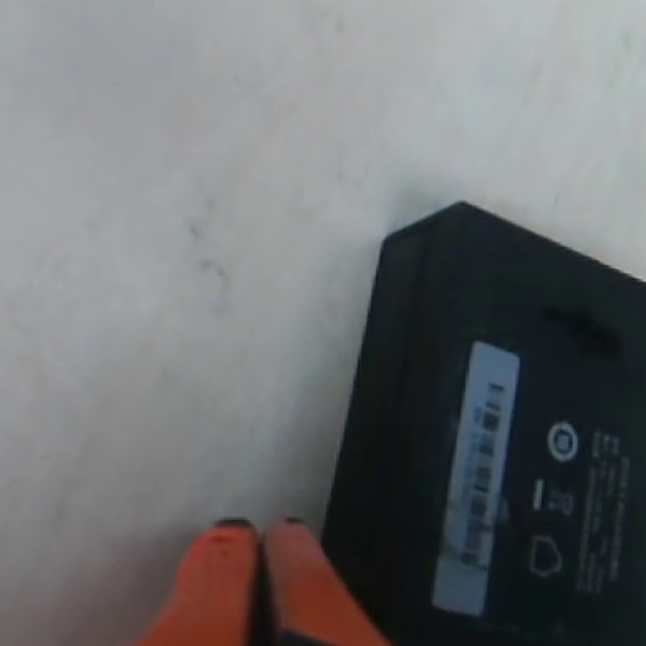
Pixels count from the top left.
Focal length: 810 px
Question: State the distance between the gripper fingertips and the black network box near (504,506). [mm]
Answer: 37 millimetres

